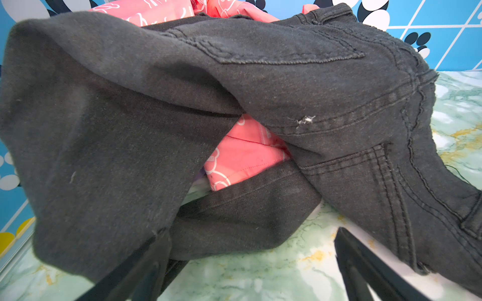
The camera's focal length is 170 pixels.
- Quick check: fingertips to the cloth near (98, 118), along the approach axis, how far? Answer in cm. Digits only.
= 4.1
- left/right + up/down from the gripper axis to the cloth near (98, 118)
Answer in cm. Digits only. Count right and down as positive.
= -9.4, -5.3
